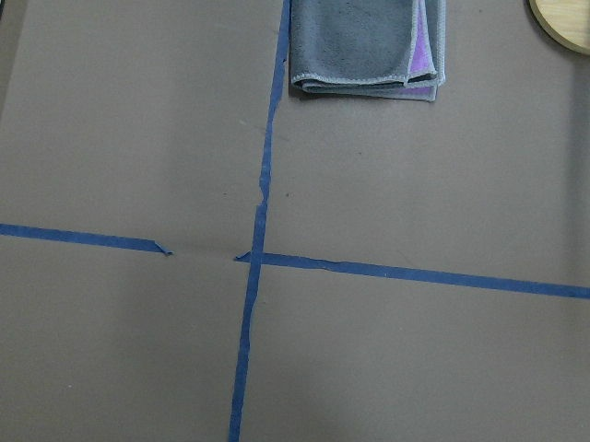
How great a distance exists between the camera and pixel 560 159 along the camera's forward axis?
14.74 inches

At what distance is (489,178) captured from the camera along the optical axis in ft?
1.23

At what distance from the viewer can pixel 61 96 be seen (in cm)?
38.3

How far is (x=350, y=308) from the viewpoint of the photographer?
0.36 m

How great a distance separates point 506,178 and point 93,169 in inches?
14.31

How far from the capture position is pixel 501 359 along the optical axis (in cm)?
36.1

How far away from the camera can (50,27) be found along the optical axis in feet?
1.27

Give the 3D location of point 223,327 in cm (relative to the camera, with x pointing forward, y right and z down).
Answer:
(36.5, -6.2, 9.2)

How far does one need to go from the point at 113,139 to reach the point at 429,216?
0.939ft

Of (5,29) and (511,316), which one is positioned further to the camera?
(5,29)

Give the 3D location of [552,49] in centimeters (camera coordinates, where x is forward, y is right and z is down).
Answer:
(38.3, 23.1, -15.4)

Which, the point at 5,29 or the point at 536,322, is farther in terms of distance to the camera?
the point at 5,29

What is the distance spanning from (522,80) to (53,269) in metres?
0.45

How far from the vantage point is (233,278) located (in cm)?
36.8

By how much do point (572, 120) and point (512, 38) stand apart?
91mm

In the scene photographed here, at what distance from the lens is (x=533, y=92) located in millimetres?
380

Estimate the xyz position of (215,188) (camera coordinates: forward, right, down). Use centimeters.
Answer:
(37.5, -7.1, -2.8)

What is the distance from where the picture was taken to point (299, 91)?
1.251 feet

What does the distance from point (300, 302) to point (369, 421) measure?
0.375 feet

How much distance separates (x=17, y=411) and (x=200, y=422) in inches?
6.15
